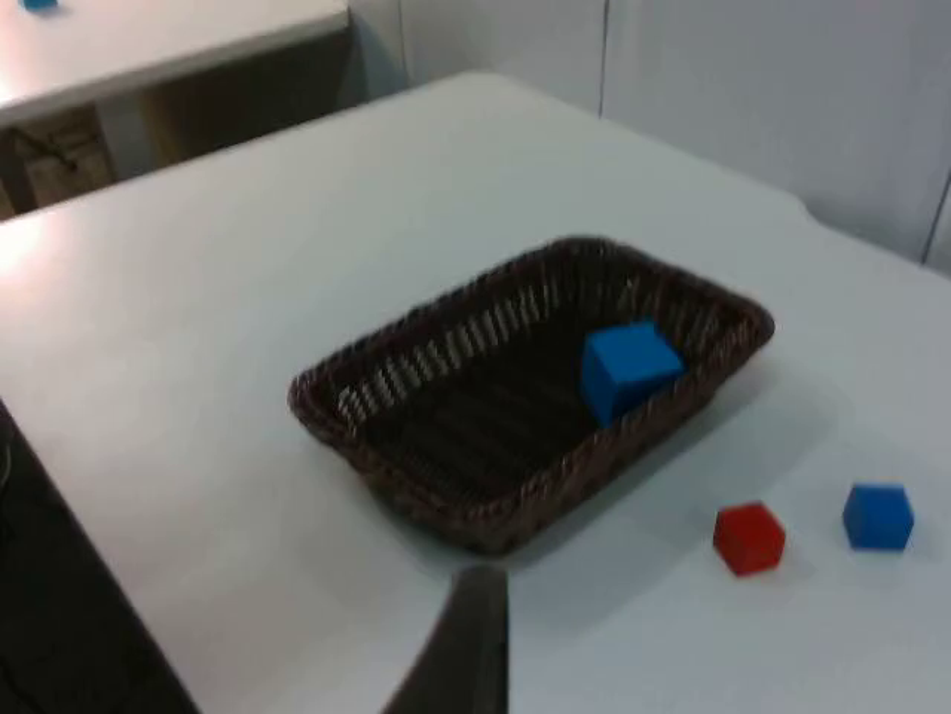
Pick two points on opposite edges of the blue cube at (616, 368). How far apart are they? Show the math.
Real size: about 6.8 cm
Opposite edges: (581, 392), (663, 336)
Size in pixels = sqrt((663 - 581)^2 + (392 - 336)^2) = 99 px
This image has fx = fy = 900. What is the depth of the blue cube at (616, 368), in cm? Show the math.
Depth = focal length * real size / size in pixels = 900 * 6.8 / 99 = 61.8 cm
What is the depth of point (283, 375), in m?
0.69
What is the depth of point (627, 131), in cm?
101.2
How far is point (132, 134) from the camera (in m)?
1.31
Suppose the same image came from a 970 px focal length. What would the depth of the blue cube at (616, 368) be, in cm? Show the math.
Depth = focal length * real size / size in pixels = 970 * 6.8 / 99 = 66.6 cm
